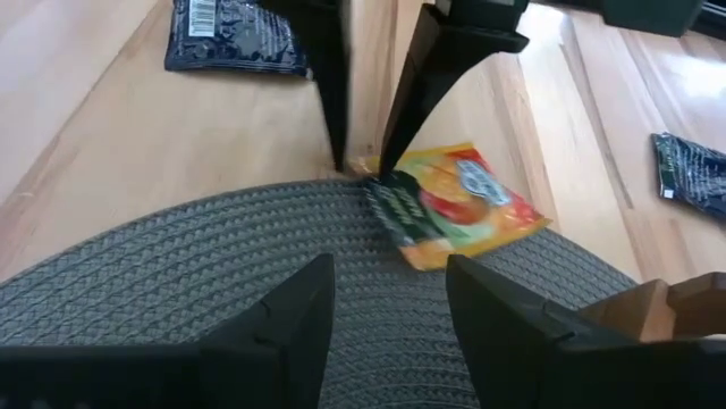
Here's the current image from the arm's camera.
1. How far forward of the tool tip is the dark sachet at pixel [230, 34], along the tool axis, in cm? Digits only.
11.2
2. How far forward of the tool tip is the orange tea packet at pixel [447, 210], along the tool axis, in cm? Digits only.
6.1
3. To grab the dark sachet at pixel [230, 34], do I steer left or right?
left
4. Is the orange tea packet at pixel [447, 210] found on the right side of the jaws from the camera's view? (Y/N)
Y
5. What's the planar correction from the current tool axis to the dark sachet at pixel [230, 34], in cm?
left by 7.8; up by 7.2
